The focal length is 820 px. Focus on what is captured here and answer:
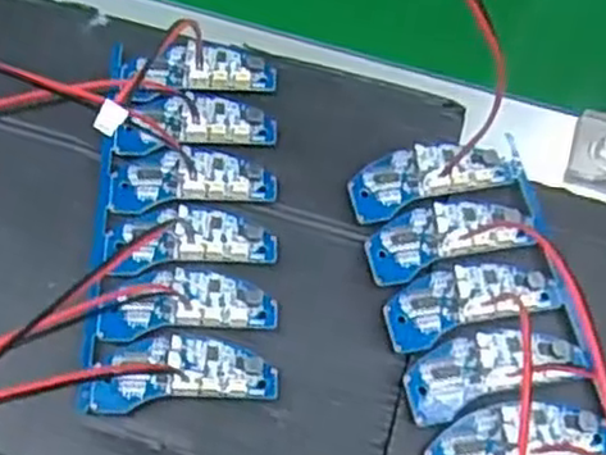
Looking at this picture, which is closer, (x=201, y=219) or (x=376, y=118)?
(x=201, y=219)

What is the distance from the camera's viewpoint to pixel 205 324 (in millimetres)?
298

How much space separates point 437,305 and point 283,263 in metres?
0.059

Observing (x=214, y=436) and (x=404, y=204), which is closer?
(x=214, y=436)

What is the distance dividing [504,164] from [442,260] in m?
0.050

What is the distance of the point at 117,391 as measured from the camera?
11.16 inches

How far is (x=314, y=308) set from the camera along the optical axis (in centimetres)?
31.3

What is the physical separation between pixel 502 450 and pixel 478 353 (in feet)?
0.111

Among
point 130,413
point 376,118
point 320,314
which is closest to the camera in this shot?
point 130,413

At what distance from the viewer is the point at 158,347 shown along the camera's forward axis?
29.2 centimetres

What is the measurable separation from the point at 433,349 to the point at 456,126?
10.3 cm

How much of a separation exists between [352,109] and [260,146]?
4.3 centimetres

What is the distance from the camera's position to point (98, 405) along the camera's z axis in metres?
0.282

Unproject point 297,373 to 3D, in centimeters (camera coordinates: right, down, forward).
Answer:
(-0.2, 5.3, 30.2)

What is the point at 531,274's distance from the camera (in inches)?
12.52

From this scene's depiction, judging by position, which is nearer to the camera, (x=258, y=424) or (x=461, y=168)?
(x=258, y=424)

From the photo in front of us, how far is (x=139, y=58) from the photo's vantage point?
1.143 ft

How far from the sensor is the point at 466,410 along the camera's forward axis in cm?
29.3

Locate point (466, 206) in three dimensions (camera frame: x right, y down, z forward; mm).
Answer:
(62, -8, 328)

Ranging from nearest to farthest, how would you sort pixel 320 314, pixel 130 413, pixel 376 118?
pixel 130 413 < pixel 320 314 < pixel 376 118

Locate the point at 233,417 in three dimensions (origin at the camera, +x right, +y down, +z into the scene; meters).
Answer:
(-0.025, 0.068, 0.292)

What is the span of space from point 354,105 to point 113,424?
0.164 meters

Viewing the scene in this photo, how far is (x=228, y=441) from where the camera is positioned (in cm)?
28.8
